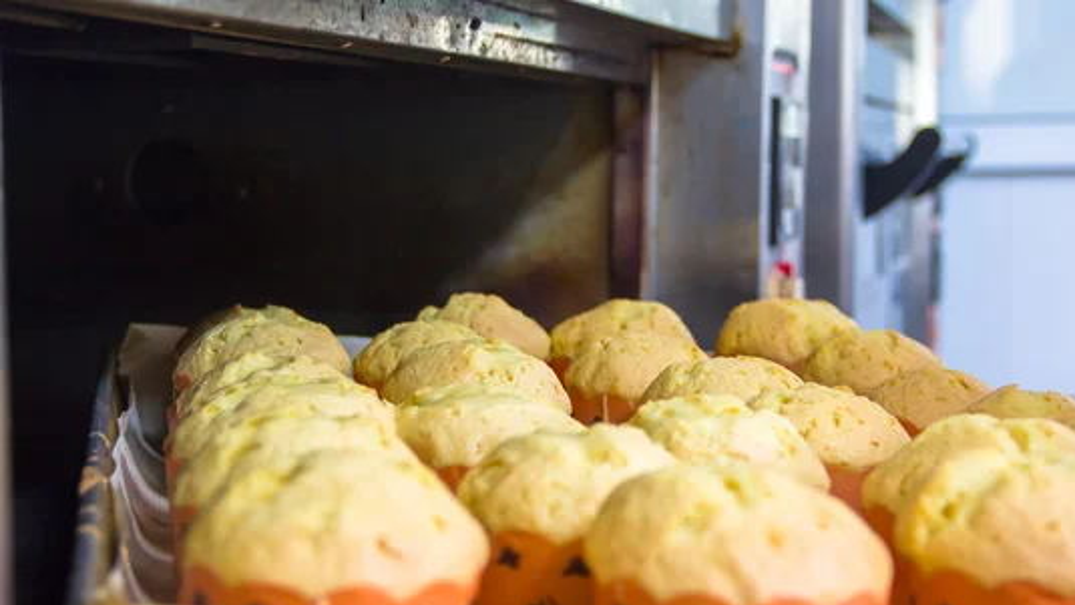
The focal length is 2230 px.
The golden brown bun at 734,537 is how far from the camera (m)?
0.536 m
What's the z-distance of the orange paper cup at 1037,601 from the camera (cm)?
54.6 cm
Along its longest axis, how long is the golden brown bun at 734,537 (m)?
0.072 m
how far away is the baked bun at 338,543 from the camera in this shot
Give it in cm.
52.5 cm
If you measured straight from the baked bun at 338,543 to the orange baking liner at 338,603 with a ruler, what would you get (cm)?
1.4 cm
